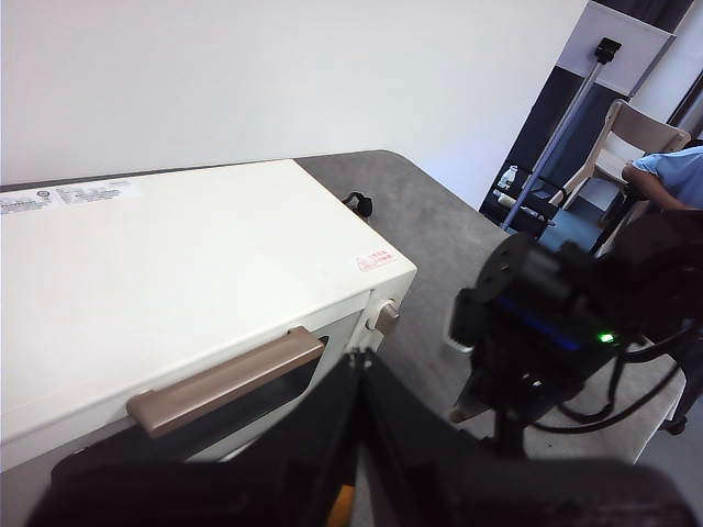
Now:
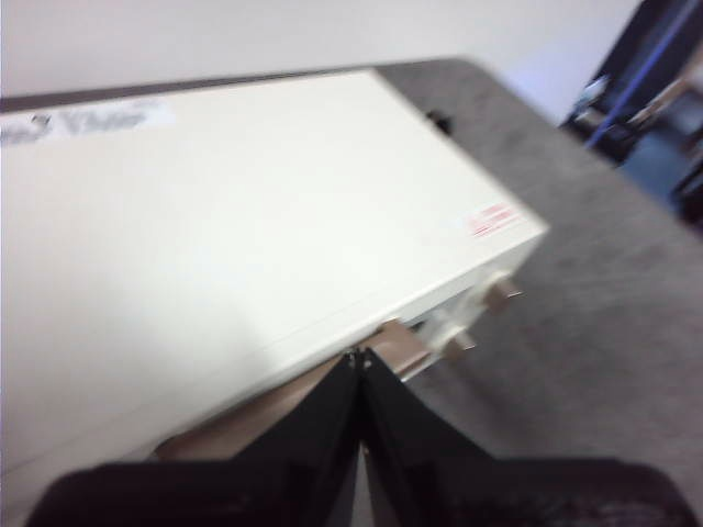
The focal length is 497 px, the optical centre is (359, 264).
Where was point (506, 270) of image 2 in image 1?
[392, 299]
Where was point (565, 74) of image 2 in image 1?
[477, 162]
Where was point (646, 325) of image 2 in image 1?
hidden
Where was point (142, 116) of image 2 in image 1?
[117, 191]
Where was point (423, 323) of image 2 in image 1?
[329, 335]
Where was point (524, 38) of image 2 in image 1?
[437, 135]
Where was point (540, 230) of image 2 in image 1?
[412, 268]
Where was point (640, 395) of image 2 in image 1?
hidden
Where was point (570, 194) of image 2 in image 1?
[473, 257]
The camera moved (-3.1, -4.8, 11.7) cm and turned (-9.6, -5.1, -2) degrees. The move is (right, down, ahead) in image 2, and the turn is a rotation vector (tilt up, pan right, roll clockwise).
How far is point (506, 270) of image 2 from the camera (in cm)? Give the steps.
Same point in image 1: (392, 299)
Lens distortion: small
Without the rotation = (392, 299) rotated by (9.6, 5.1, 2) degrees = (437, 217)
Shift in x = 437 − 506 = -69 px
Pixels from centre = 437 − 359 = 78 px
Depth = (focal length × move right − pixels from centre × move ahead) / shift = (497 × (-3.1) − 78 × 11.7) / (-69) = (-1540.7 − 912.6) / (-69) = -2453.3 / (-69) = 35.6 cm
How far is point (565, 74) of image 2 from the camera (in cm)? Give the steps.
Same point in image 1: (477, 162)
Lens distortion: small
Without the rotation = (477, 162) rotated by (9.6, 5.1, 2) degrees = (538, 73)
Shift in x = 538 − 565 = -27 px
Pixels from centre = 538 − 359 = 179 px
Depth = (focal length × move right − pixels from centre × move ahead) / shift = (497 × (-3.1) − 179 × 11.7) / (-27) = (-1540.7 − 2094.3) / (-27) = -3635 / (-27) = 134.6 cm
